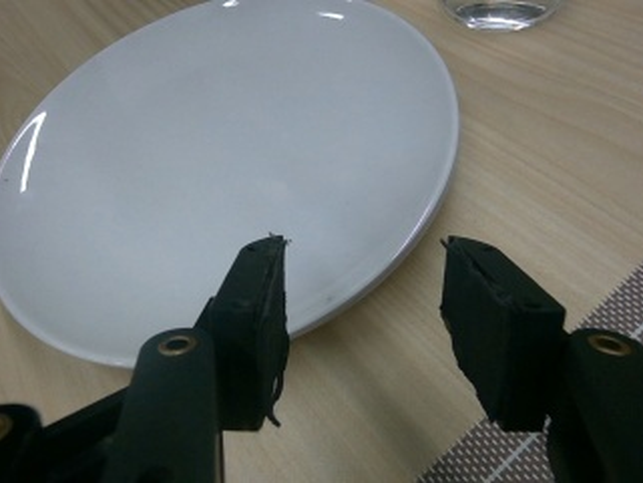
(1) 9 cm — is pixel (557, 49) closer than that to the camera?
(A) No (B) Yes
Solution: (A)
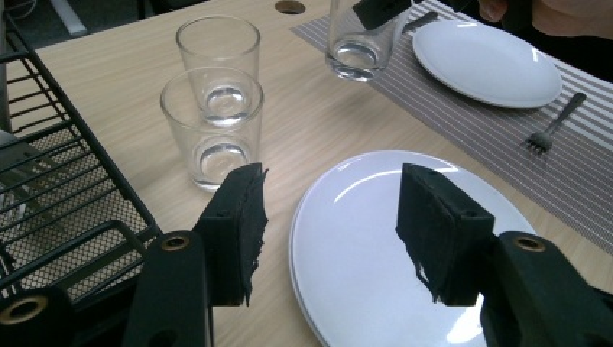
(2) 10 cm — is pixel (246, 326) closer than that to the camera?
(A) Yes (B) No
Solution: (B)
